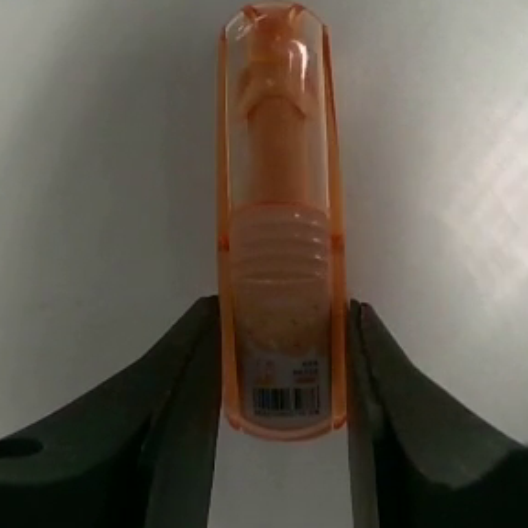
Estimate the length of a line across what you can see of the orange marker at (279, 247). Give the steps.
Actual size ≈ 8.3 cm
Edges: (272, 2), (286, 440)
Size in the image = √((286 − 272)² + (440 − 2)²) = 438 px
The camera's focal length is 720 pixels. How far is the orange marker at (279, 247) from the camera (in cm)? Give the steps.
Depth = focal length × actual size / size in the image = 720 × 8.3 / 438 = 13.6 cm
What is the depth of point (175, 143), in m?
0.157
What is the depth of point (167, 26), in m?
0.153
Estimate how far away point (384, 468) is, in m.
0.070
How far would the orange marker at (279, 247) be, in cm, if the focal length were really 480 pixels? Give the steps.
Depth = focal length × actual size / size in the image = 480 × 8.3 / 438 = 9.1 cm
